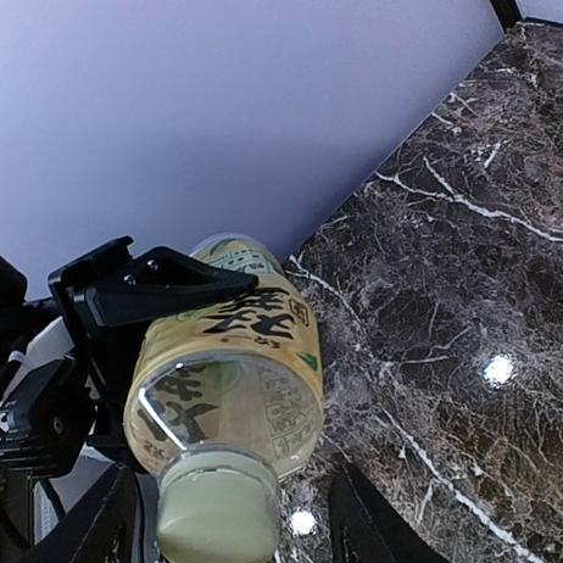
If someone slid the pale yellow cap at pixel (x=217, y=519) over to the yellow bottle, would it travel up or down in the frame?
Answer: up
Is the pale yellow cap at pixel (x=217, y=519) positioned nearer to the camera than the yellow bottle, or farther away from it? Answer with closer or farther.
Answer: closer
